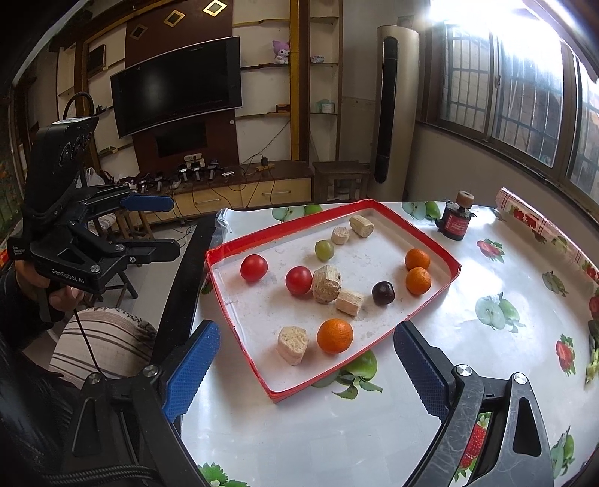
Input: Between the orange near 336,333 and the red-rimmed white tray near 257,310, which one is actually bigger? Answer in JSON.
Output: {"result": "red-rimmed white tray"}
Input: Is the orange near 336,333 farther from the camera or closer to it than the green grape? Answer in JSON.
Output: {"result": "closer"}
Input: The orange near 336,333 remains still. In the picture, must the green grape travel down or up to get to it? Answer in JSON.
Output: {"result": "down"}
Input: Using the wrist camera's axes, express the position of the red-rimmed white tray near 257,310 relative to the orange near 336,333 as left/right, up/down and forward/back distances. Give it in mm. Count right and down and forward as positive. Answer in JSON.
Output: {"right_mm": -82, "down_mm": -10, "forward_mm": 52}
